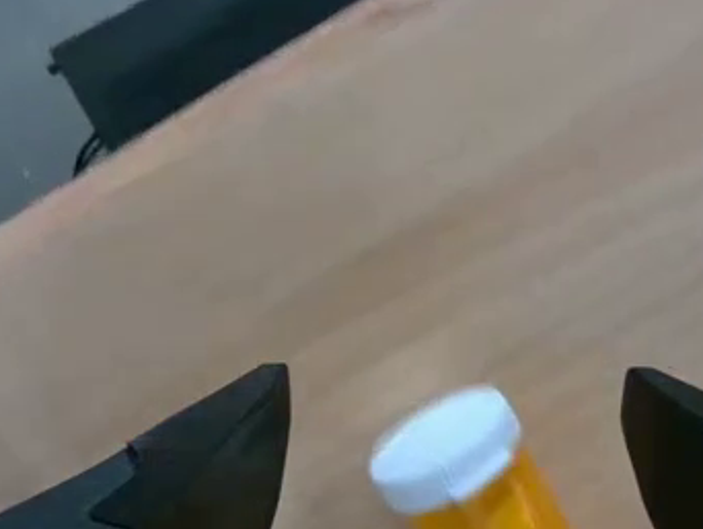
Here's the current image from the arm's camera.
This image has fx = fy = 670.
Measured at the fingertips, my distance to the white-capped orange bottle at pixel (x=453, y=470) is 0.5 inches.
